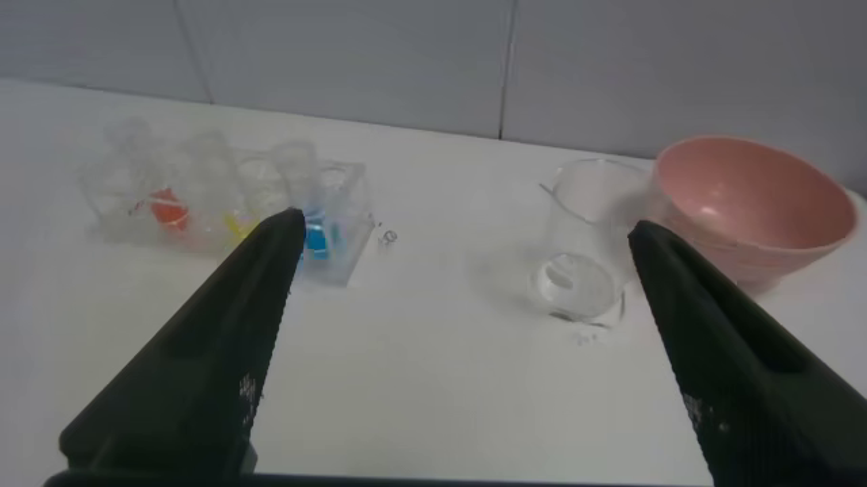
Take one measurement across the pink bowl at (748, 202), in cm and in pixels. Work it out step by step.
Real size: about 14.7 cm
Edge pixels: (671, 146), (820, 257)
Size in pixels = sqrt((820 - 671)^2 + (257 - 146)^2) = 186 px
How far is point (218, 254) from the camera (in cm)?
41.0
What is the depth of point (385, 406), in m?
0.309
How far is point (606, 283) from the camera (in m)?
0.336
